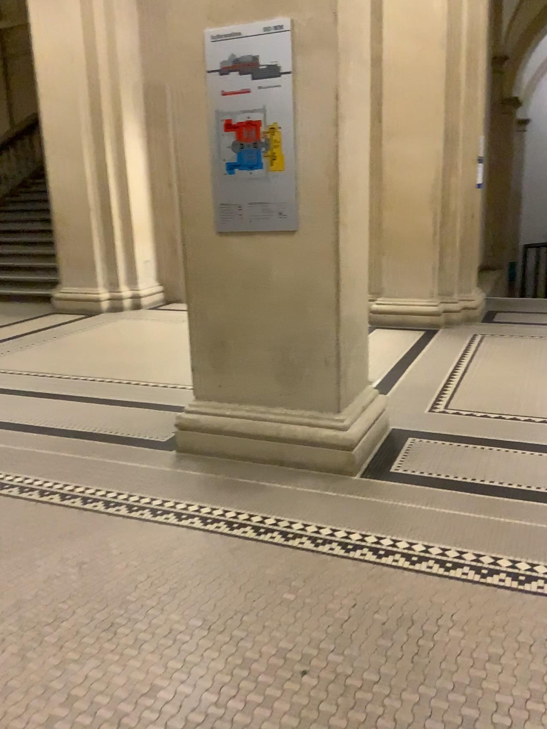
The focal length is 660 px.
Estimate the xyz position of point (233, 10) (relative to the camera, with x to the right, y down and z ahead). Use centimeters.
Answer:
(-18, -159, 292)

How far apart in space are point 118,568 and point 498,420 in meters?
2.37

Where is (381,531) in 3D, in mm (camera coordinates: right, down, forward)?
(437, 678, 2677)

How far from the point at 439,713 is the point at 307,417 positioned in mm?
1722

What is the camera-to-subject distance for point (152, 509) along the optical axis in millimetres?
2921

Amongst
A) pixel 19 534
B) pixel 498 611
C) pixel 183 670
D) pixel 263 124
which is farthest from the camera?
pixel 263 124

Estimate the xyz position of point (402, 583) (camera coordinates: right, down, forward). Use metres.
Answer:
(0.45, 0.77, 2.32)

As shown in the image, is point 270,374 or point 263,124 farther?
point 270,374

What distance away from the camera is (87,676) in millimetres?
1908

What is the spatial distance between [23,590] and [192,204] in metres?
1.91

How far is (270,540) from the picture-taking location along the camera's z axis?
263cm

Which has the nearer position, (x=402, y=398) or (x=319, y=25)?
(x=319, y=25)

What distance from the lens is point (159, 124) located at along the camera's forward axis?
3322 mm

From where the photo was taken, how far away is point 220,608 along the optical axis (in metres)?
2.21

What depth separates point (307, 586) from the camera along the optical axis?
91.2 inches

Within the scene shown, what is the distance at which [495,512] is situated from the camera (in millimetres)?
2800

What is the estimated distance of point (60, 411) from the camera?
4.26 meters

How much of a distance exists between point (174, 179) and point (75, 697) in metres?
2.36

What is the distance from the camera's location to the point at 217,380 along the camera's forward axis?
345cm

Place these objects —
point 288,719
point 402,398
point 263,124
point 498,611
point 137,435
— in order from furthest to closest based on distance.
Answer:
point 402,398 → point 137,435 → point 263,124 → point 498,611 → point 288,719

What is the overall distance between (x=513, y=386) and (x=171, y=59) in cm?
290

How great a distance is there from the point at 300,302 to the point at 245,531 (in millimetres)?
1113

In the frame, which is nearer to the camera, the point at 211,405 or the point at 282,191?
the point at 282,191
